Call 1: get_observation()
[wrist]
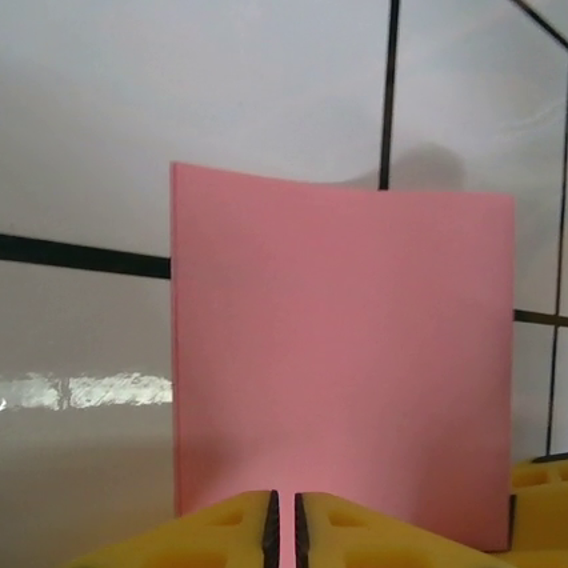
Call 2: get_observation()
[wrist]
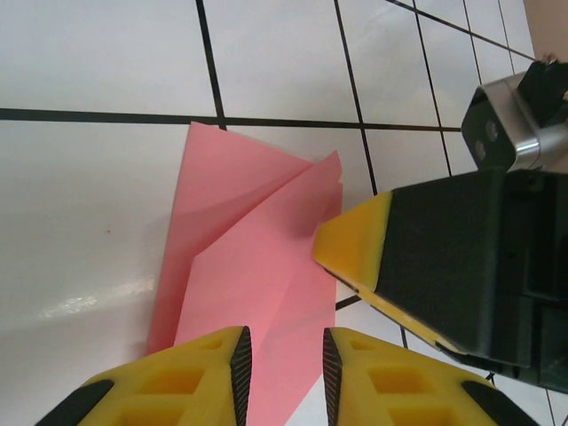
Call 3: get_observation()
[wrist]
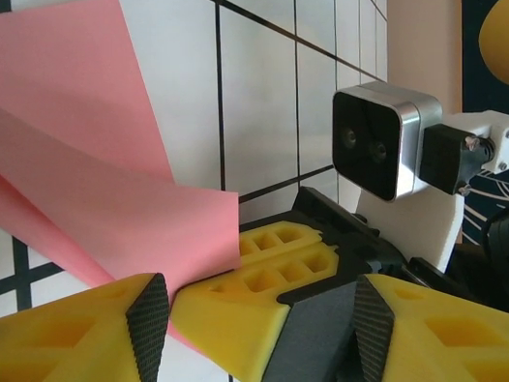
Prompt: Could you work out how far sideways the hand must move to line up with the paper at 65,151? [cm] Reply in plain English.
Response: Probably 6 centimetres left.

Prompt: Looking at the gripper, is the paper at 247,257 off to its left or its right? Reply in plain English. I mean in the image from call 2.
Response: The paper at 247,257? left.

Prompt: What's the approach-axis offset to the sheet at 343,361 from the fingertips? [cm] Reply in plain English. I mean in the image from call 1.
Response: 4 centimetres.

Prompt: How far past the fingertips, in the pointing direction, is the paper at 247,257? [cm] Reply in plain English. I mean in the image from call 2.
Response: 6 centimetres more.

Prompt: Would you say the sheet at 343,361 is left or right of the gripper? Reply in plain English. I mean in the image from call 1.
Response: Easy: right.

